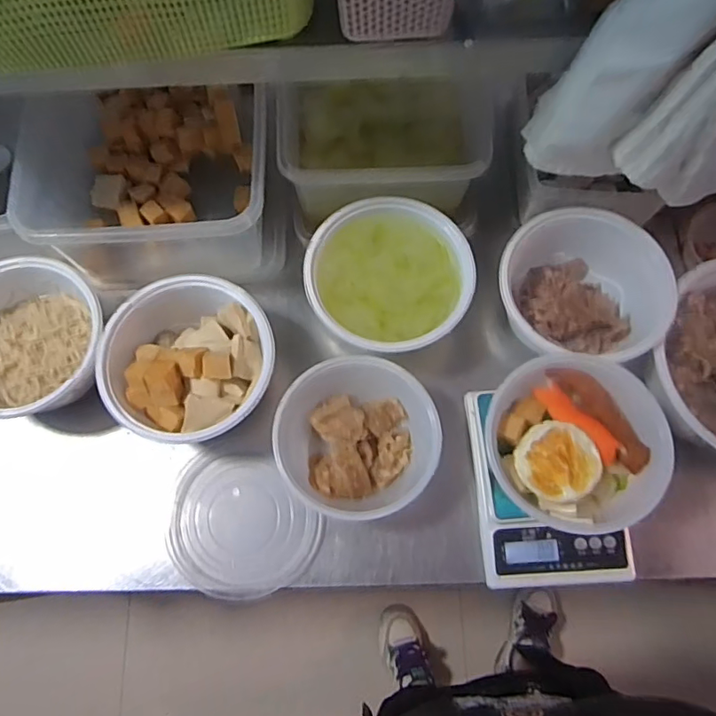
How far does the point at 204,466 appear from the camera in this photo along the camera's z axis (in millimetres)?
599

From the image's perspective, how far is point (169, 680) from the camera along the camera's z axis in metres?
1.215

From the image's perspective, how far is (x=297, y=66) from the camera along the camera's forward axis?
0.815 m

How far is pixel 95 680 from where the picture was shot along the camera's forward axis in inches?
46.82

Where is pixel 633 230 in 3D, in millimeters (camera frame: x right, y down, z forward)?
(305, -141, 609)

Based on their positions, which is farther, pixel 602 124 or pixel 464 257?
pixel 464 257

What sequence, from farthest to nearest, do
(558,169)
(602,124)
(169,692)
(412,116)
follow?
(169,692), (412,116), (558,169), (602,124)

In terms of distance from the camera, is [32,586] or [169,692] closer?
[32,586]

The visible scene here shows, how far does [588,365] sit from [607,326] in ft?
0.391

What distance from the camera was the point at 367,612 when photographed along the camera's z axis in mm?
1289

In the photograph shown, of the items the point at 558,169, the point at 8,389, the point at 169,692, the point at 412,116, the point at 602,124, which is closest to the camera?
the point at 602,124

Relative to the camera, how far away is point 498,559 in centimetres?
55.0

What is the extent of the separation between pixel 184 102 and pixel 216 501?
20.33 inches

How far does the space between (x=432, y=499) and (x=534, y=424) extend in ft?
0.467

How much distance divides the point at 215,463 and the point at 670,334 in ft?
1.700

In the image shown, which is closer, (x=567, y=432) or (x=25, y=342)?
(x=567, y=432)

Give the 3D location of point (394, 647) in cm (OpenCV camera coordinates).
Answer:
(7.9, 63.5, 117.1)

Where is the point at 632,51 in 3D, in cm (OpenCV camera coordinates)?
(20.5, -22.9, 41.5)

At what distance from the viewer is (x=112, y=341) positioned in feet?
1.828

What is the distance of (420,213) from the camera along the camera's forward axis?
0.613 m

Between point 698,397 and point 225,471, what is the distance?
20.38 inches

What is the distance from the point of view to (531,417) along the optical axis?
0.527 m

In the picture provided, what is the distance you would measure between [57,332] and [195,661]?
0.980 m
